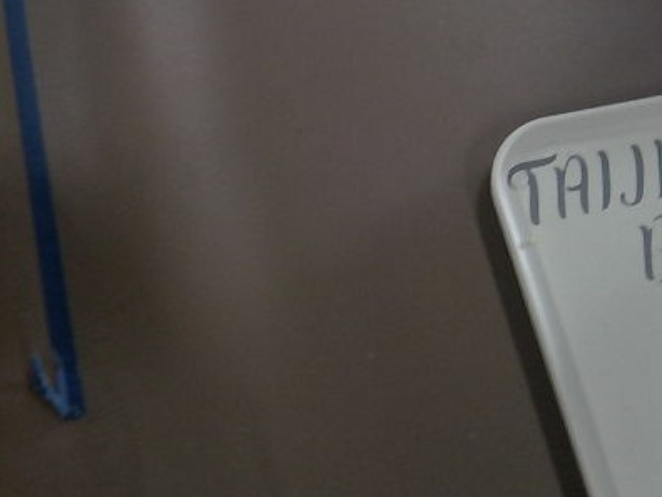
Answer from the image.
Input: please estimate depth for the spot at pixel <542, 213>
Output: 36.8 centimeters
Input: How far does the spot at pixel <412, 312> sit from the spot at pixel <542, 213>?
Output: 7.9 centimeters
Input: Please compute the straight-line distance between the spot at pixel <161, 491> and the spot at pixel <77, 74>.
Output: 20.0 centimeters
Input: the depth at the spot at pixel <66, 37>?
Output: 39.0 centimeters
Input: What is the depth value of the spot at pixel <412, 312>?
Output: 36.0 centimeters
